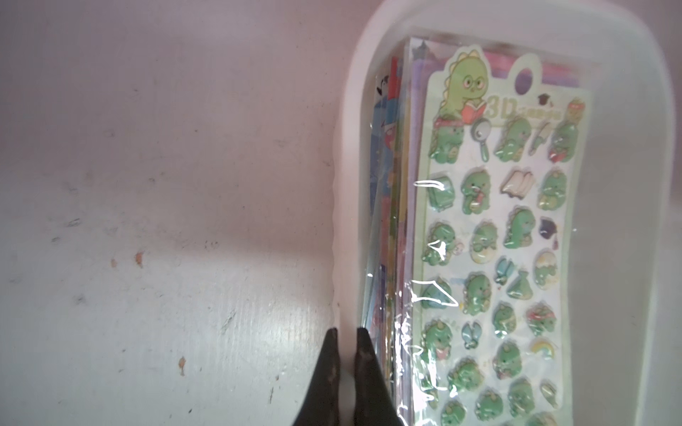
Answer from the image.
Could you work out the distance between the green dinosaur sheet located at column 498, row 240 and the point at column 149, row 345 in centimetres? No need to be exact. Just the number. 20
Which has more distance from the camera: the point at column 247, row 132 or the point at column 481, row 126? point at column 247, row 132
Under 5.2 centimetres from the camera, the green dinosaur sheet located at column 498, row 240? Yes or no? No
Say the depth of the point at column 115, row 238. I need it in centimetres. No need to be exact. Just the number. 13
